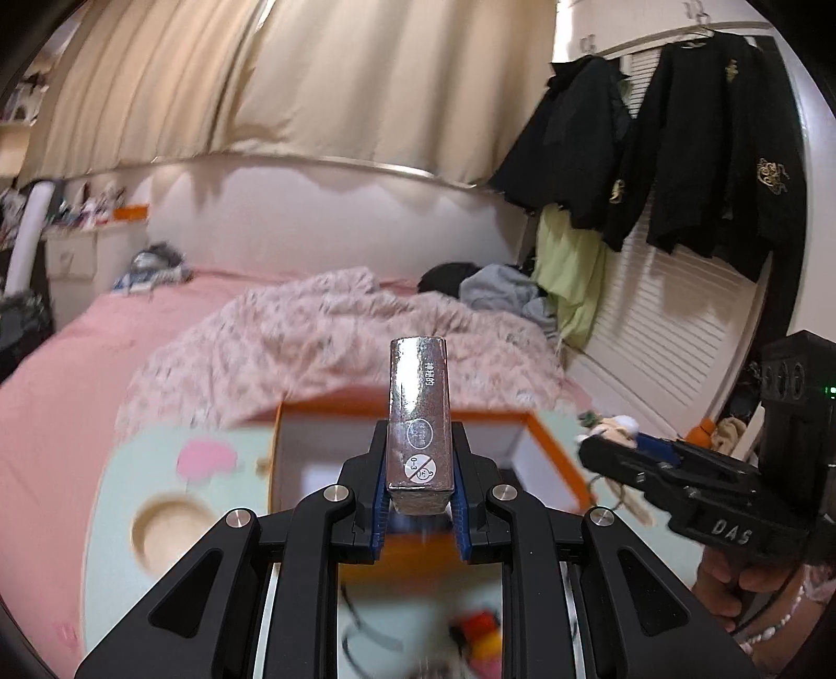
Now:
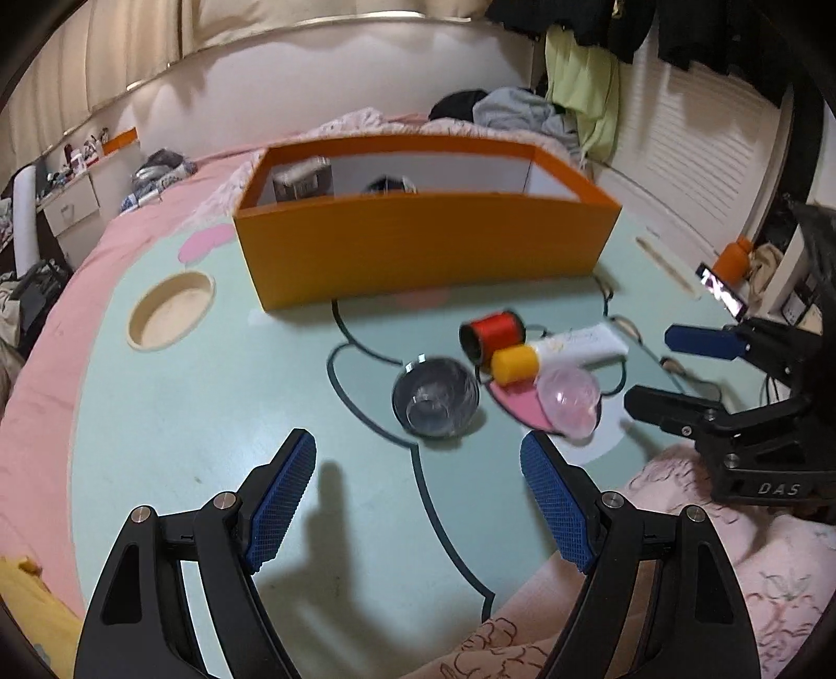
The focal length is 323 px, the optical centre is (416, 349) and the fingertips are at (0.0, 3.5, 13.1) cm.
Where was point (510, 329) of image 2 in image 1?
[489, 627]
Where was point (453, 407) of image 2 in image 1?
out of view
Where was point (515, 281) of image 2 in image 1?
[494, 562]
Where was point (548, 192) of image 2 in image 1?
[535, 470]
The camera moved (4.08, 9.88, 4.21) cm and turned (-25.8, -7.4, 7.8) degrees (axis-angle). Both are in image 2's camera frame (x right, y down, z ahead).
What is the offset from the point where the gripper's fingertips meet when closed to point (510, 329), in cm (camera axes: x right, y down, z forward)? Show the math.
Same point in image 1: (489, 627)
Lens distortion: too large to triangulate
Estimated depth ≈ 15.4 cm
Right of the camera = (x - centre x) · depth / focal length = (510 - 416) · 15.4 / 323 = 4.5 cm
Down from the camera = (y - centre y) · depth / focal length = (329 - 349) · 15.4 / 323 = -1.0 cm
From the fingertips = (right, down, depth) - fingertips = (4.5, -1.0, 15.4) - (0.0, 3.5, 13.1) = (4.5, -4.5, 2.3) cm
Would closing now pinch that exact spot? no
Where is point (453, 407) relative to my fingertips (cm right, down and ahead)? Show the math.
Same point in image 1: out of view, so can't triangulate
Estimated depth ≈ 13.2 cm
Right of the camera = (x - centre x) · depth / focal length = (453 - 416) · 13.2 / 323 = 1.5 cm
Down from the camera = (y - centre y) · depth / focal length = (407 - 349) · 13.2 / 323 = 2.4 cm
From the fingertips = (right, down, depth) - fingertips = (1.5, 2.4, 13.2) - (0.0, 3.5, 13.1) = (1.5, -1.1, 0.1) cm
Would closing now pinch that exact spot? maybe
